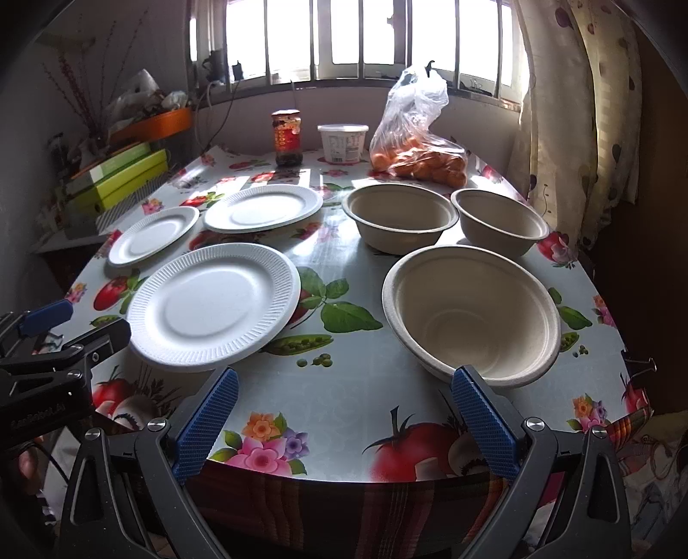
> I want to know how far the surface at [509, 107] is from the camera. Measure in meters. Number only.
0.551
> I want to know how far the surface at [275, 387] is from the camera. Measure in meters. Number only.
0.172
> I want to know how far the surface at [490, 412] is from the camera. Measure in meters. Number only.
0.073
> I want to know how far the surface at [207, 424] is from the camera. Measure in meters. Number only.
0.077
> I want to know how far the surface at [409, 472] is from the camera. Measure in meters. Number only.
0.126
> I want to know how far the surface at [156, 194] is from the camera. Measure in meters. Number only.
0.443
